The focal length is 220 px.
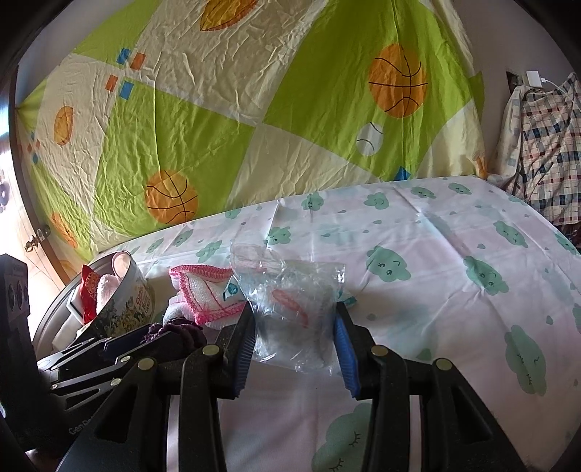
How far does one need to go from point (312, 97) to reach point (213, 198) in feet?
1.00

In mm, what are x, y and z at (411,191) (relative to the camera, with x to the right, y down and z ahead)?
(225, -111, 370)

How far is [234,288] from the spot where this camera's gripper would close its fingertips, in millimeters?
85

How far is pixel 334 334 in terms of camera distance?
105mm

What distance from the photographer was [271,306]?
0.345 ft

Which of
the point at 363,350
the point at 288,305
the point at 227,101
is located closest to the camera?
the point at 363,350

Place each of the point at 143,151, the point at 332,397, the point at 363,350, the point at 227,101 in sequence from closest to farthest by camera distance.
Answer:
the point at 363,350
the point at 332,397
the point at 227,101
the point at 143,151

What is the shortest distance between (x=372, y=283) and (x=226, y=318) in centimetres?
14.4

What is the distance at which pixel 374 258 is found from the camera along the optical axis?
0.801 feet

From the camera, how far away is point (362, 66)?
30.4cm

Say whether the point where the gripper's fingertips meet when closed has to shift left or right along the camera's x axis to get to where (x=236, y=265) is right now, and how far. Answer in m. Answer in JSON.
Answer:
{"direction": "left", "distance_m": 0.031}

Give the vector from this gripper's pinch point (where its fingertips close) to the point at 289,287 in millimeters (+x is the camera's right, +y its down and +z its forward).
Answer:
(-3, -19, -21)

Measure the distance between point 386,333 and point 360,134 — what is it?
1.239ft

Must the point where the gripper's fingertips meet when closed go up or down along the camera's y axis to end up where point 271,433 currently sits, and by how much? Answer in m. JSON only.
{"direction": "down", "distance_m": 0.089}

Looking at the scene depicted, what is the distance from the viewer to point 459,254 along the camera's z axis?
206 mm

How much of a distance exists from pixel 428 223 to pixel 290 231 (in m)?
0.21

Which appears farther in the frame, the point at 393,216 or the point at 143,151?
the point at 143,151

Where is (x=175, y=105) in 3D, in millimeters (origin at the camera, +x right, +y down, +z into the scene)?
(-234, -287, 330)

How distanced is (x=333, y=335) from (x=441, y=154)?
19.10 inches

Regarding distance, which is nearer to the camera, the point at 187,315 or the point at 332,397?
the point at 332,397

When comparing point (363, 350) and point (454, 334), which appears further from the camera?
point (454, 334)

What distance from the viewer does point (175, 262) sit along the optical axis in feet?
1.18

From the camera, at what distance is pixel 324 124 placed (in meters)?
0.39

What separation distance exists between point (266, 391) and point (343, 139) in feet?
1.42

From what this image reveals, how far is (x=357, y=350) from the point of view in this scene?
7.7 cm

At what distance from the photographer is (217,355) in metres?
0.07

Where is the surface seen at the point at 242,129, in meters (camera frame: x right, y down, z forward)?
(-0.098, -0.232, 0.377)
